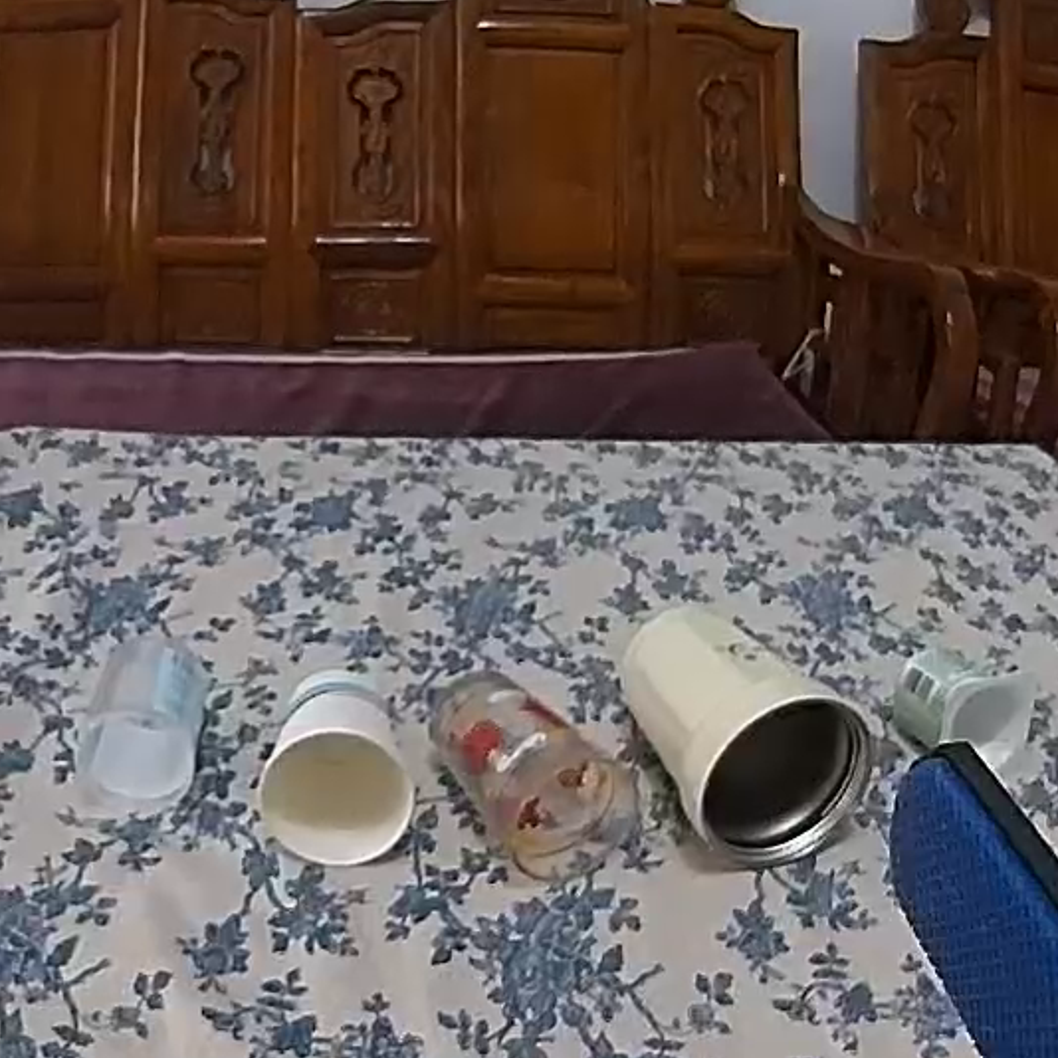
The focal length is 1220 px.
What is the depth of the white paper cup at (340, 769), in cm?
54.9
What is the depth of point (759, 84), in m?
1.625
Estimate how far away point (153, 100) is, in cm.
162.8
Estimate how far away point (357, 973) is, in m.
0.468
